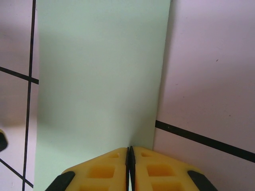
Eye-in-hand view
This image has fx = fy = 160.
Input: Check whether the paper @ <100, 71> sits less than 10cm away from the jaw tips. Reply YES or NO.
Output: YES
